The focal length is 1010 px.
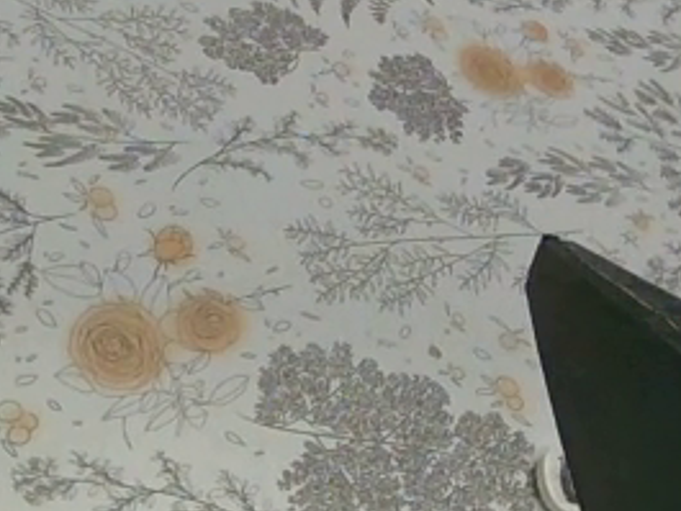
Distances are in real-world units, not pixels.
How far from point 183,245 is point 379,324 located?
0.312 feet

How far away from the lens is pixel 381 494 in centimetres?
42.3

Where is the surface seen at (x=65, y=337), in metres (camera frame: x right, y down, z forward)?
(-0.110, 0.033, 0.402)

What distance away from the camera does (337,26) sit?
55.7cm

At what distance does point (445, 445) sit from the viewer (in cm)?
44.6

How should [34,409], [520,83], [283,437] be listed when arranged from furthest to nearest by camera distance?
[520,83] → [283,437] → [34,409]

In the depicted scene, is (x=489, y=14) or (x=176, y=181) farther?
(x=489, y=14)

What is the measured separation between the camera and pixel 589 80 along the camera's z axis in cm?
61.6

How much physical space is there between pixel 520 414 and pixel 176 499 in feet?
0.54

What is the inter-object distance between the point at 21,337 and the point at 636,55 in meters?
0.43

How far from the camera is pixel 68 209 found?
0.43 metres

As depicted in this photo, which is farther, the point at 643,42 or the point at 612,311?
the point at 643,42

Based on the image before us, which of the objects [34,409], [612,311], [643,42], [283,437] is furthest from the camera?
[643,42]

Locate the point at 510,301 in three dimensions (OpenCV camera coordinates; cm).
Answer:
(8.1, 2.1, 50.1)

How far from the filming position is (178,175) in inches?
18.24

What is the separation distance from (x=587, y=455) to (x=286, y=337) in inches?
12.33

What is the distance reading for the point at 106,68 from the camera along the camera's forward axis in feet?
1.57

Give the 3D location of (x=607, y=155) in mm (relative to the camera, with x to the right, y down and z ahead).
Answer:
(151, -58, 587)

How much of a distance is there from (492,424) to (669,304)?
1.151 ft

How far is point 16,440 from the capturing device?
0.37 metres

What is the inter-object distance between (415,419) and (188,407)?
0.330 ft

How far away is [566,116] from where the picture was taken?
23.25 inches

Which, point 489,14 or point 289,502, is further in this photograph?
point 489,14
